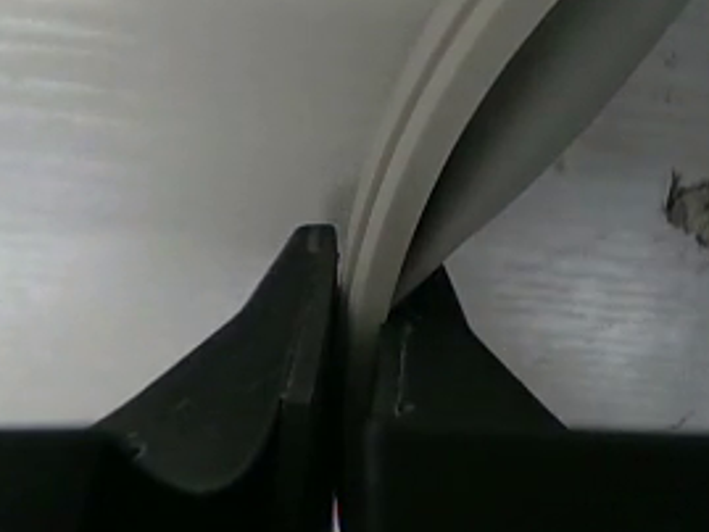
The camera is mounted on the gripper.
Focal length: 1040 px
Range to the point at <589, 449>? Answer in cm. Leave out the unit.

3.5

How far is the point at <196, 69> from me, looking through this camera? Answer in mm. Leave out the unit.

146

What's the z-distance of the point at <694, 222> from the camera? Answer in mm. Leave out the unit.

161

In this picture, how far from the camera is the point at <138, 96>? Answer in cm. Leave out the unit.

14.7

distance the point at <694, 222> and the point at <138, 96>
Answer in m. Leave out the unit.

0.087

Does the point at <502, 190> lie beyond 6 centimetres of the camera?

yes

